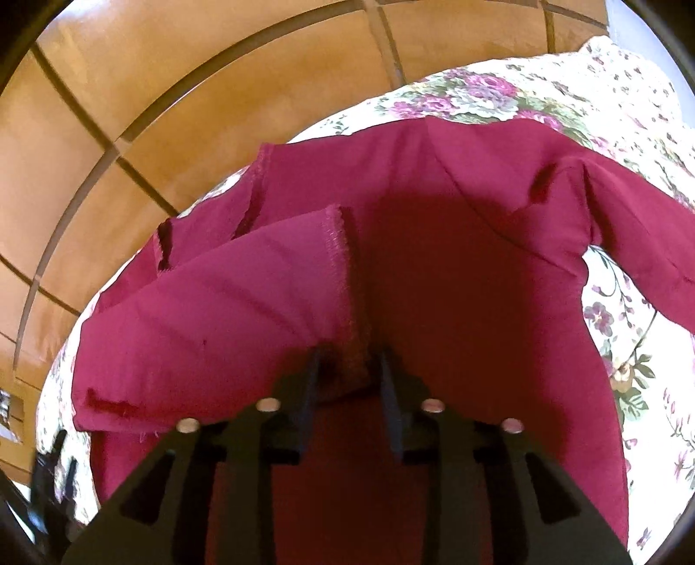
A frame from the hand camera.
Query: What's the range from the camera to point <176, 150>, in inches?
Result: 10.4 in
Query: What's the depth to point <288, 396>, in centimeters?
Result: 8.0 cm
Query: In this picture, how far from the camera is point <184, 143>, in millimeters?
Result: 262 mm
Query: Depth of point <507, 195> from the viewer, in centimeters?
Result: 12.4 cm
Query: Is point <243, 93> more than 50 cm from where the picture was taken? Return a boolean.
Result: false
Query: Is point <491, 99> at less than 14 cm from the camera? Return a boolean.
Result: false
